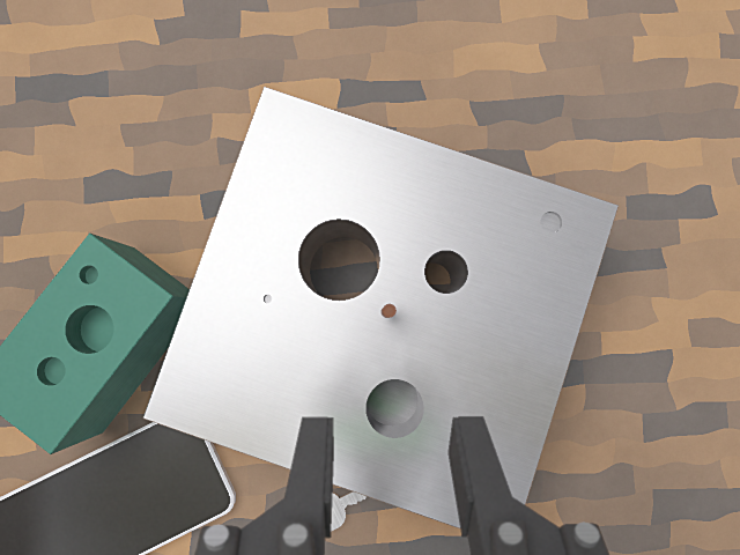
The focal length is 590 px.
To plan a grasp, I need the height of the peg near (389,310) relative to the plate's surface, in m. 0.033 m.
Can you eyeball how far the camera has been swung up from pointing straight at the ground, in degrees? 4°.
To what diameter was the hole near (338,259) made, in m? 0.044 m.
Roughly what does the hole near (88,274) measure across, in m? 0.010 m.
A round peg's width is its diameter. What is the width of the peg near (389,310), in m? 0.007 m.
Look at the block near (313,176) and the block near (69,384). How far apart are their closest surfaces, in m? 0.009 m.
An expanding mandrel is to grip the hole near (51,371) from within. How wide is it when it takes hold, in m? 0.015 m.
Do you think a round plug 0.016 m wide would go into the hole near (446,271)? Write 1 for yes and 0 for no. 1
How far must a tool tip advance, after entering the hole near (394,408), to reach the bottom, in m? 0.038 m.
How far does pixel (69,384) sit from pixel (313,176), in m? 0.172 m.
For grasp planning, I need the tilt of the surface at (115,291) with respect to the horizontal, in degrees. 0°.
